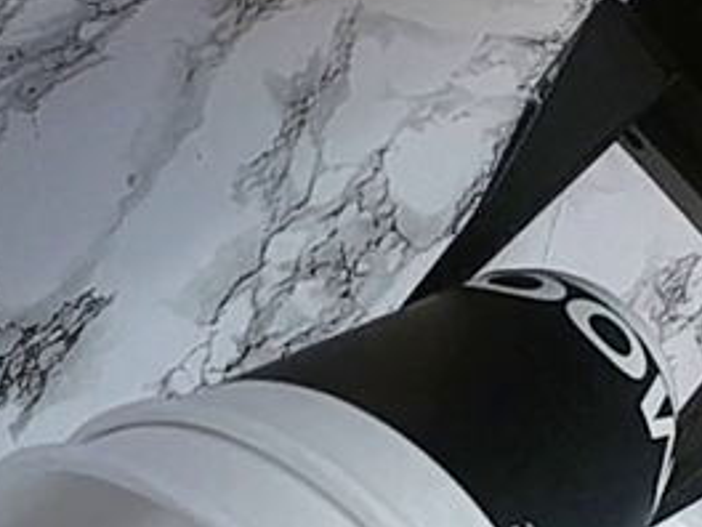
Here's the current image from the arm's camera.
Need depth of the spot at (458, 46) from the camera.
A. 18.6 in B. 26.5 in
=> A.
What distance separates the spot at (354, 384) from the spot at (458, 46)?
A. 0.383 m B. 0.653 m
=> A.
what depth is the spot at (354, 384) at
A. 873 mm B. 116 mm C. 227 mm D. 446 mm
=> B.
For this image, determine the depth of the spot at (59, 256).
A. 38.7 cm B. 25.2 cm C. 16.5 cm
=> A.
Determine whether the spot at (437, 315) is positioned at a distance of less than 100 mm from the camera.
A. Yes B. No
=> B.
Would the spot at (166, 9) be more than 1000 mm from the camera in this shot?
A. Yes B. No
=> B.
